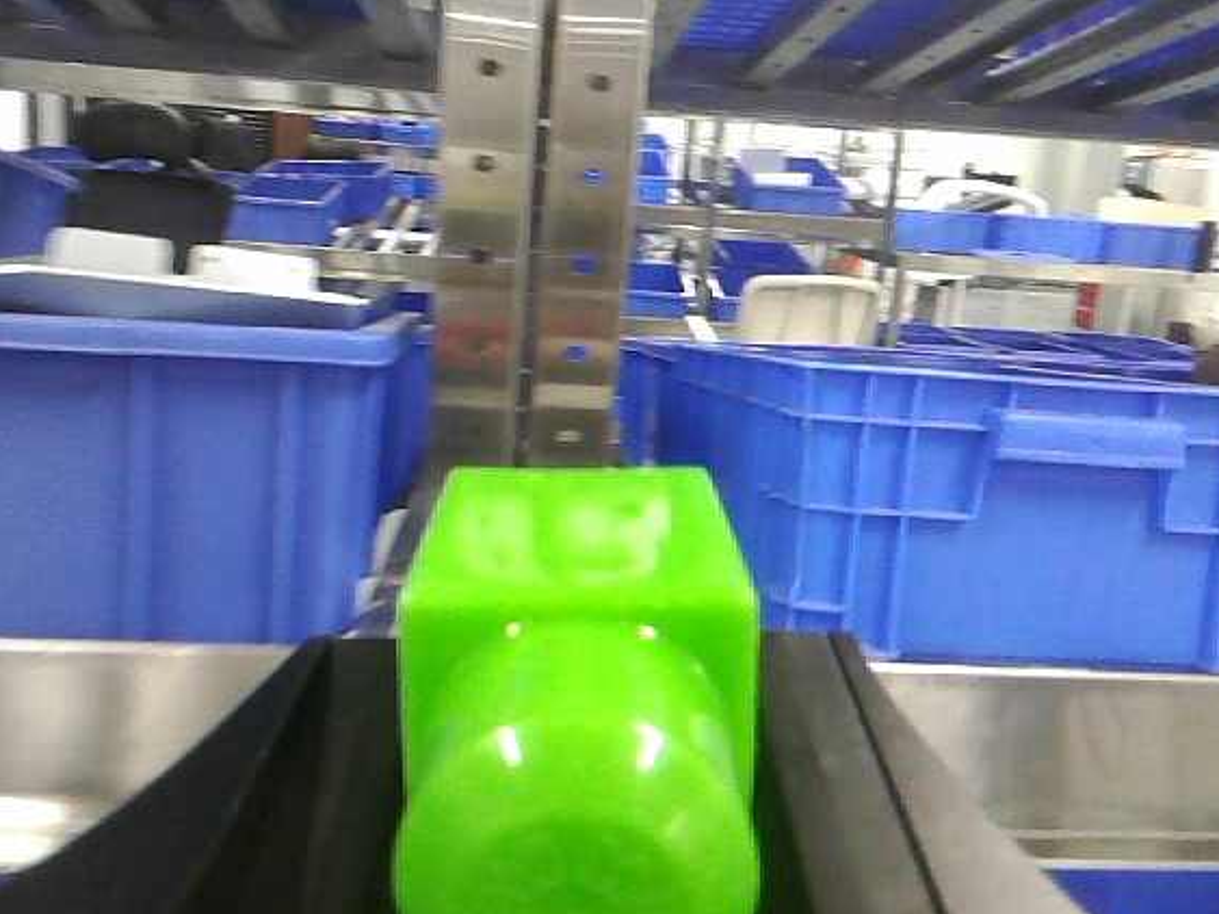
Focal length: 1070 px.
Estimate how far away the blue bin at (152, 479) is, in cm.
49.4
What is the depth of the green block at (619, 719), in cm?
8.8
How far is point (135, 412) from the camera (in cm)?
47.1
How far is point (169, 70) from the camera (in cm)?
115.3
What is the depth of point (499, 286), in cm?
58.0
